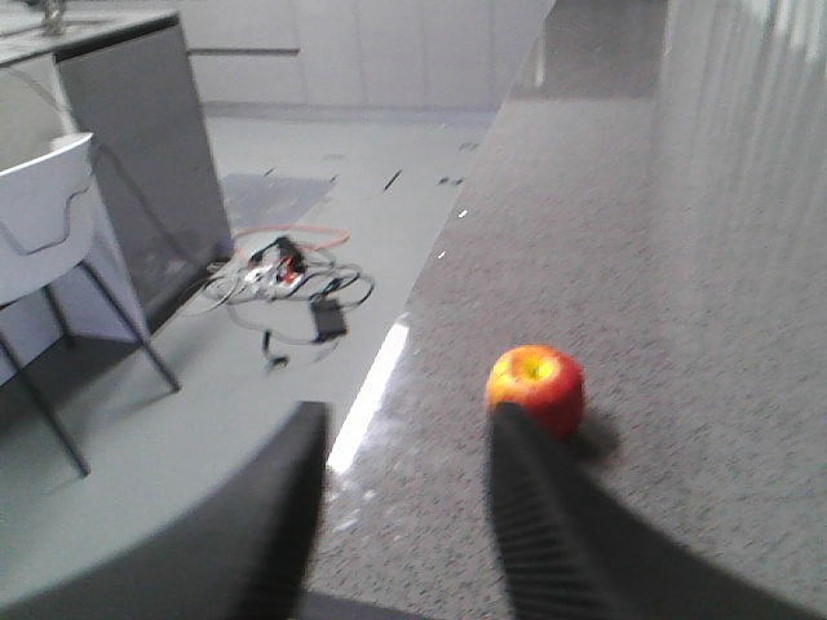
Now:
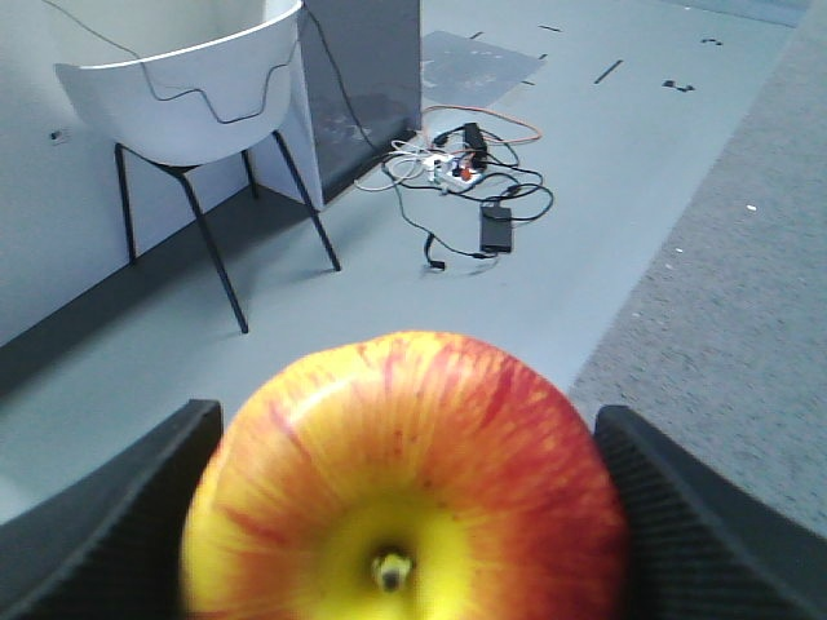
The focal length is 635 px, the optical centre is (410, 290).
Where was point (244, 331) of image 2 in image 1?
[86, 473]
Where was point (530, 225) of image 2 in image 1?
[358, 308]
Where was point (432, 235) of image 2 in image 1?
[268, 334]
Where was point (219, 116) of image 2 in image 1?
[20, 247]
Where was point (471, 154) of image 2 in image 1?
[288, 260]
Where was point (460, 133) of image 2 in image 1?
[274, 248]
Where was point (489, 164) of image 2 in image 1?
[307, 268]
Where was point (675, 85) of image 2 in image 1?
[449, 181]
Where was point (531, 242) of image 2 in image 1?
[363, 321]
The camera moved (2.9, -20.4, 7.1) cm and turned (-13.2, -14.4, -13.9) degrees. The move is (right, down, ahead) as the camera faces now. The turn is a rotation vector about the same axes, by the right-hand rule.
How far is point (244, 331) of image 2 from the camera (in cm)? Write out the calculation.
Same point in image 1: (86, 473)
Lens distortion: small
Without the rotation = (86, 473) rotated by (13.2, 14.4, 13.9) degrees = (259, 258)
Shift in y = 258 - 331 = -73 px
Pixels from centre = 258 - 290 = -32 px
Depth = (focal length * move down - pixels from centre * move ahead) / shift = (635 * (-20.4) - (-32) * 7.1) / (-73) = (-12954 - (-227.2)) / (-73) = -12726.8 / (-73) = 174.3 cm
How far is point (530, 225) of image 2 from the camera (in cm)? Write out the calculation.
Same point in image 1: (358, 308)
Lens distortion: small
Without the rotation = (358, 308) rotated by (13.2, 14.4, 13.9) degrees = (534, 166)
Shift in y = 166 - 225 = -59 px
Pixels from centre = 166 - 290 = -124 px
Depth = (focal length * move down - pixels from centre * move ahead) / shift = (635 * (-20.4) - (-124) * 7.1) / (-59) = (-12954 - (-880.4)) / (-59) = -12073.6 / (-59) = 204.6 cm
